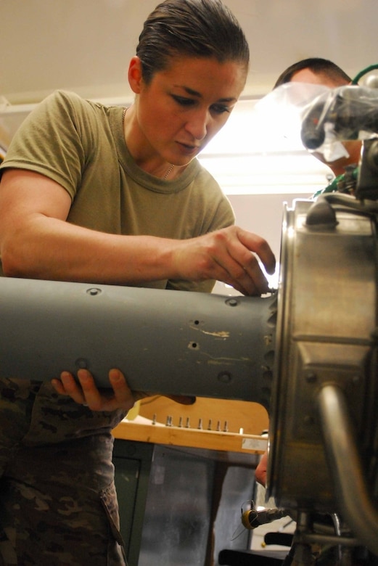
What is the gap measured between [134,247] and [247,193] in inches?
86.9

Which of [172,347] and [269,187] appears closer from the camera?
[172,347]

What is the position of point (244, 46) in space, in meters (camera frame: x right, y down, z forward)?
(0.09, -0.39, 0.84)

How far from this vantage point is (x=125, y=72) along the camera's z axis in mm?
2158

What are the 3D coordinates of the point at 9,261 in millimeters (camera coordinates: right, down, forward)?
(-244, -29, 694)

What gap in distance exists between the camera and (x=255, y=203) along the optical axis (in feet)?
9.46

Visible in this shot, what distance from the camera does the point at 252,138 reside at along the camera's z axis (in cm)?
228

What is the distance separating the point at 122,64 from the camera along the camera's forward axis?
2123 mm

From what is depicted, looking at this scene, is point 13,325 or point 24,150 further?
point 24,150

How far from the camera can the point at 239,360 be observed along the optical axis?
46 centimetres

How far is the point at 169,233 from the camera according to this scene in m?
1.01

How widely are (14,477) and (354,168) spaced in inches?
31.1

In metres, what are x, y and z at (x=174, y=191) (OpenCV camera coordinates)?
(-0.03, -0.18, 1.00)

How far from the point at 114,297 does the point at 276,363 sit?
0.18m

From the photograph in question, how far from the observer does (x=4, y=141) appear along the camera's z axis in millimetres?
2711

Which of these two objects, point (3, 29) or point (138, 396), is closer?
point (138, 396)

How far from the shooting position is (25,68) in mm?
2229

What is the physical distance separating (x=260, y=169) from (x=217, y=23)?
173 cm

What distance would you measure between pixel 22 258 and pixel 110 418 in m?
0.41

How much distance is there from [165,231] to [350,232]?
603 millimetres

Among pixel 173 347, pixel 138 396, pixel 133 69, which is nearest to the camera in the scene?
pixel 173 347

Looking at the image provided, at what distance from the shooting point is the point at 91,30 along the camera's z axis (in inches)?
77.6

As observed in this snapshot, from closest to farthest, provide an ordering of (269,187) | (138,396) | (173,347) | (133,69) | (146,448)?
(173,347), (138,396), (133,69), (146,448), (269,187)
